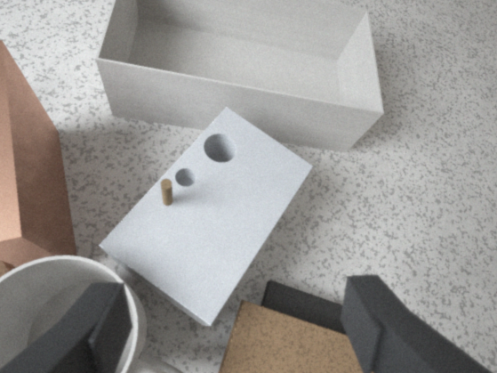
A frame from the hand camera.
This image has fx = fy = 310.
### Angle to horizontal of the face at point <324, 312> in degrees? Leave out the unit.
0

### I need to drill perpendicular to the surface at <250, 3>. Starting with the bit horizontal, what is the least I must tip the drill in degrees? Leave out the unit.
0

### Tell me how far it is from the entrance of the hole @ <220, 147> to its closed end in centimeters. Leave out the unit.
3.0

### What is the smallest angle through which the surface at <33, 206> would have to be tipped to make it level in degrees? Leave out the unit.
90

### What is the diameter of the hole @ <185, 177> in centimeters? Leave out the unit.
1.4

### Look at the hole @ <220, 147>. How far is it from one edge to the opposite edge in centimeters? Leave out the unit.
2.4

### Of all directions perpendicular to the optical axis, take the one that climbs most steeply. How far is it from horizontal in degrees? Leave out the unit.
27

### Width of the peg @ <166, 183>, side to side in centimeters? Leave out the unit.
0.6

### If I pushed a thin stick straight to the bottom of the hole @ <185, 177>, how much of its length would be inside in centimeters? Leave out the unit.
1.4

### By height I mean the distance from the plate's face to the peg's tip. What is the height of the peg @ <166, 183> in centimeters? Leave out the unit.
2.8

